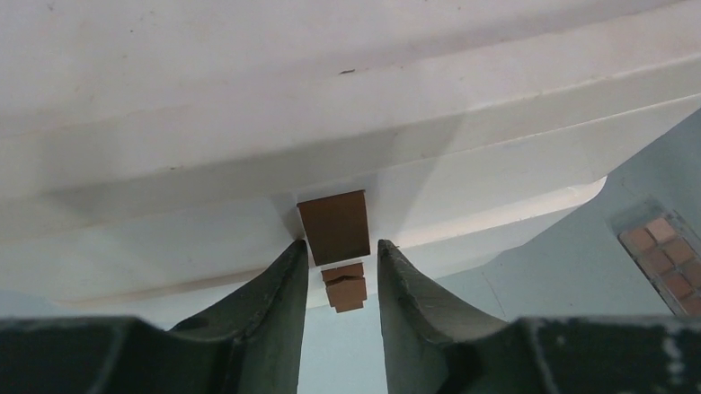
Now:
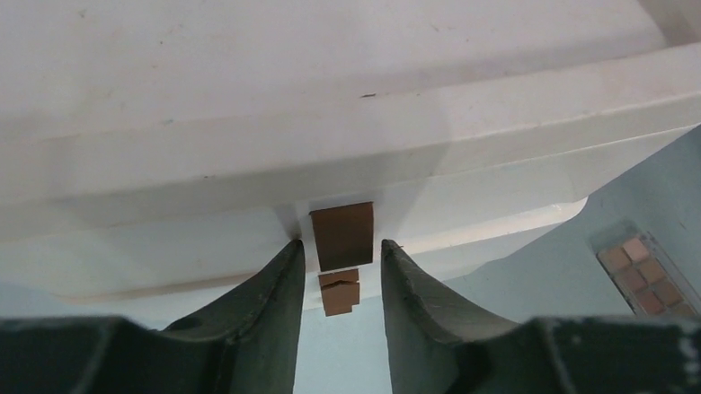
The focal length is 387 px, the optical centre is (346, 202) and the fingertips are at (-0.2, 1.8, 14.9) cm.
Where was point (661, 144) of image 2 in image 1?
[686, 111]
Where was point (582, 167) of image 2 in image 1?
[599, 141]
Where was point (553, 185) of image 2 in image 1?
[567, 163]
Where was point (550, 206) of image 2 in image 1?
[565, 189]
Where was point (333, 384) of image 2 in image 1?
[344, 380]
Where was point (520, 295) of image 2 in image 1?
[539, 283]
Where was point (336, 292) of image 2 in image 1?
[341, 288]
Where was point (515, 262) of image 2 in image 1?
[532, 249]
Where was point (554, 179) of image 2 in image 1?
[569, 157]
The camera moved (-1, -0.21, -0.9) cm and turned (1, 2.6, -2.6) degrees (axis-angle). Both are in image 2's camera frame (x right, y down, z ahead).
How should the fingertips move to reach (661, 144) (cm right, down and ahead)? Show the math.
Same point in image 1: (686, 111)
Lens distortion: small
Corrected for the turn = (686, 111) rotated by (-1, -2.6, 2.6) degrees = (658, 136)
Disparity in y = 136 - 144 = -8 px, too small to triangulate
Depth by eye: about 14.0 cm
Right of the camera = (x - centre x) * depth / focal length = (661 - 346) * 14.0 / 387 = 11.4 cm
Down from the camera = (y - centre y) * depth / focal length = (144 - 202) * 14.0 / 387 = -2.1 cm
From the fingertips = (right, down, depth) - fingertips = (11.4, -2.1, 14.0) - (-0.2, 1.8, 14.9) = (11.6, -3.9, -0.9) cm
Between the fingers? no
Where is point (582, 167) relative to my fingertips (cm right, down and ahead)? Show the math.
Same point in image 1: (599, 141)
Lens distortion: small
Corrected for the turn = (599, 141) rotated by (-1, -2.6, 2.6) degrees = (576, 160)
Disparity in y = 160 - 167 = -7 px, too small to triangulate
Depth by eye: about 15.3 cm
Right of the camera = (x - centre x) * depth / focal length = (582 - 346) * 15.3 / 387 = 9.3 cm
Down from the camera = (y - centre y) * depth / focal length = (167 - 202) * 15.3 / 387 = -1.4 cm
From the fingertips = (right, down, depth) - fingertips = (9.3, -1.4, 15.3) - (-0.2, 1.8, 14.9) = (9.5, -3.2, 0.4) cm
Between the fingers? no
